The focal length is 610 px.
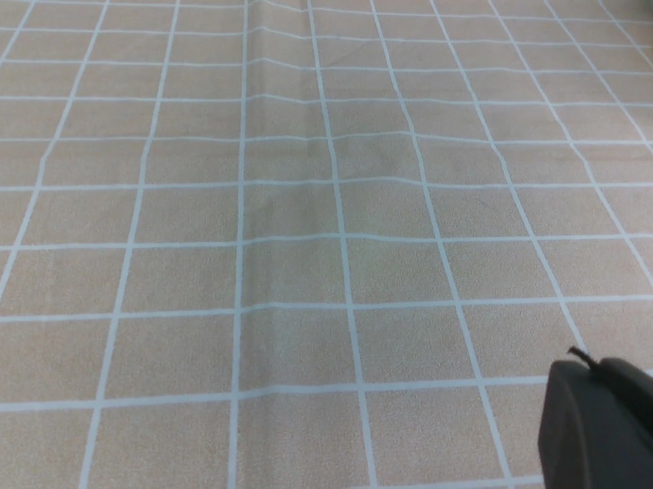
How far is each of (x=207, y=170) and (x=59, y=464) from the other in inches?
6.69

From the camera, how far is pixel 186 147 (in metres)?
0.35

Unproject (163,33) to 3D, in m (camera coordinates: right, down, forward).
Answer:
(-0.115, -0.150, 0.444)

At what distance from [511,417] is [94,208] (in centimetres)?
21.9

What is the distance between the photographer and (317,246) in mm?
303

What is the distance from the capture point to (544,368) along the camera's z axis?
0.26 meters

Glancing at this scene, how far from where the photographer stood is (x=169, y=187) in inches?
12.84

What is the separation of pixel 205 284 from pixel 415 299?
3.82 inches

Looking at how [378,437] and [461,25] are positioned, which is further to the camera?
[461,25]

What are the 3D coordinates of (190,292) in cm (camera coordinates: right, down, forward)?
(-6.1, 2.2, 27.8)

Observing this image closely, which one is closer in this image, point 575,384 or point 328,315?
point 575,384

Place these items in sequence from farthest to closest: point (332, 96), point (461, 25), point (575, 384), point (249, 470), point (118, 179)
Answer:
point (461, 25)
point (332, 96)
point (118, 179)
point (249, 470)
point (575, 384)

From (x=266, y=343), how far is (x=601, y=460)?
18.8 centimetres

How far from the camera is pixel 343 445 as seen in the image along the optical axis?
0.754 ft

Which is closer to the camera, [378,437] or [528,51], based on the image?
[378,437]

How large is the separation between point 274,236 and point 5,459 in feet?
0.48

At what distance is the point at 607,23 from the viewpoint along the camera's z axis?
0.53 meters

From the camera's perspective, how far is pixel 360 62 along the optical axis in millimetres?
439

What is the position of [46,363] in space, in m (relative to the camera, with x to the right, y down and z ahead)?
(-0.110, 0.047, 0.247)

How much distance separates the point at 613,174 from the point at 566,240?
0.250 ft

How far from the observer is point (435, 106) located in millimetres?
405

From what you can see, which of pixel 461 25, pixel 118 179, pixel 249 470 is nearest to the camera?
pixel 249 470

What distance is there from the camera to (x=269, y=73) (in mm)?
418
